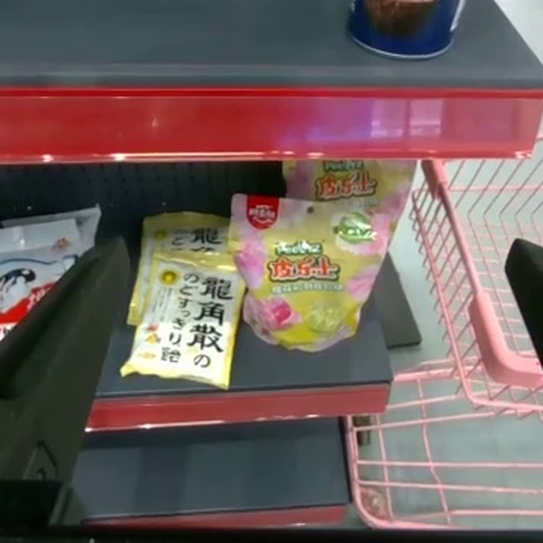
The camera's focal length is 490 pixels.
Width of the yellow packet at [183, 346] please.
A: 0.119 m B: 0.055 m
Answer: A
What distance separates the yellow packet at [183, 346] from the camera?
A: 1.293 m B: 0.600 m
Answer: B
